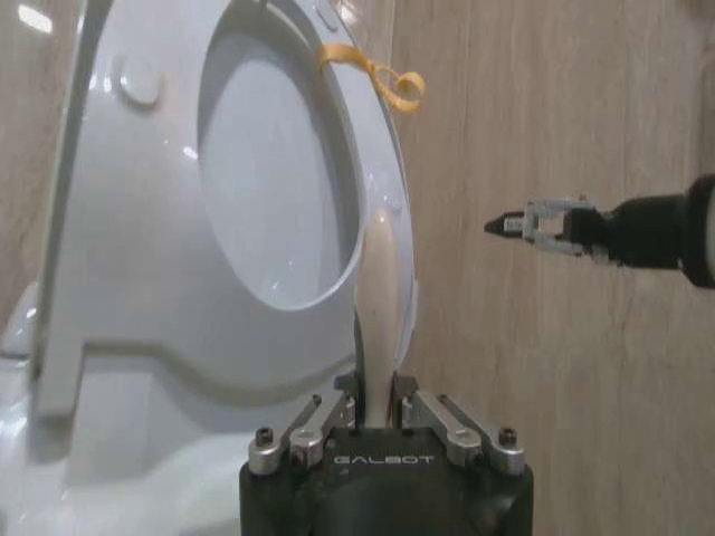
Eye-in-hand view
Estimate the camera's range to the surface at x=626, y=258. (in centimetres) 33.3 cm.
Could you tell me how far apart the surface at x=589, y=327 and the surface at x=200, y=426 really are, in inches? 23.4 in.
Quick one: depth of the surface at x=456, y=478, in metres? 0.112 m.
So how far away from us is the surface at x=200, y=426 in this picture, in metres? 0.349 m.
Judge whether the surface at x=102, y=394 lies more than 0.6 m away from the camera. No.
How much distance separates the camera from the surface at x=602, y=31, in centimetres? 63.8 cm.
